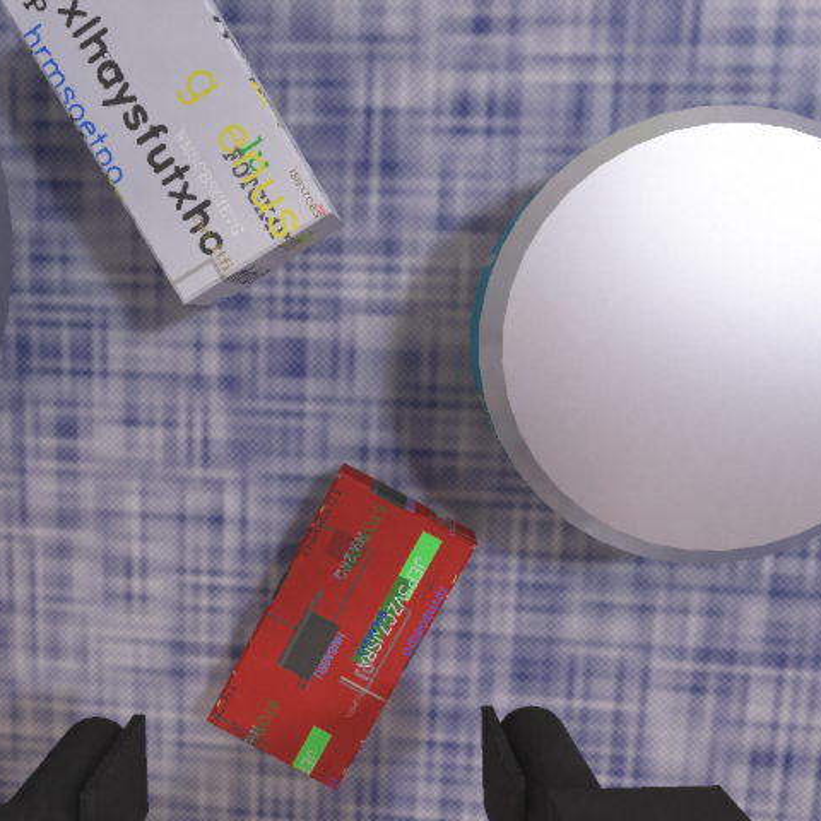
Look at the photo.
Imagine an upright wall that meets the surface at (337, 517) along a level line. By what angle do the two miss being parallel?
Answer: 90 deg
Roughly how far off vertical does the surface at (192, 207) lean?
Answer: 90 deg
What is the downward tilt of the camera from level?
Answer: 82 deg
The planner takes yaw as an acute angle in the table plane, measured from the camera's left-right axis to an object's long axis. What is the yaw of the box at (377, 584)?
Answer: 62 deg
